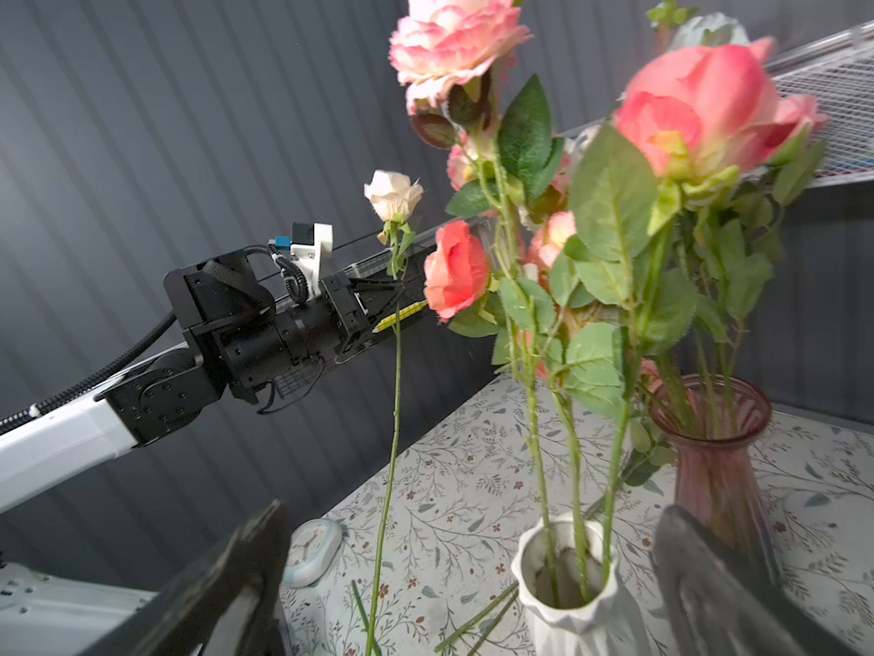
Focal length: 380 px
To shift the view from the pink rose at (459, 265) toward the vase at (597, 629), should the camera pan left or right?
right
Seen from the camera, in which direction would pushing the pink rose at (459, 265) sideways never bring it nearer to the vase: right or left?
left
